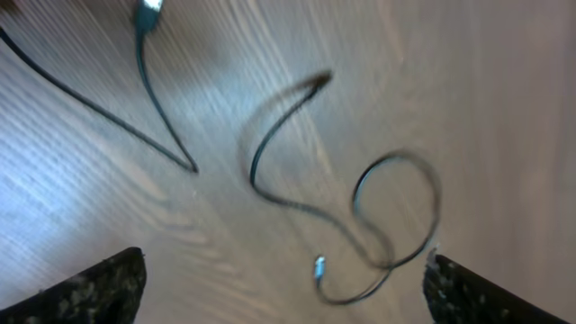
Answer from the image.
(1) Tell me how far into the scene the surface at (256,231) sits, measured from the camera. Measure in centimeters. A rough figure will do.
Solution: ~34 cm.
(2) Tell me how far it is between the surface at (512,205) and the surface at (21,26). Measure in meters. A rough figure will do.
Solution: ~0.68 m.
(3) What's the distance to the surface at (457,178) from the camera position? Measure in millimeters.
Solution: ~429 mm.
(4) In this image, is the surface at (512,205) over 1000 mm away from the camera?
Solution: No.
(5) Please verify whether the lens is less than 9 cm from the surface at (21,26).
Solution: No.
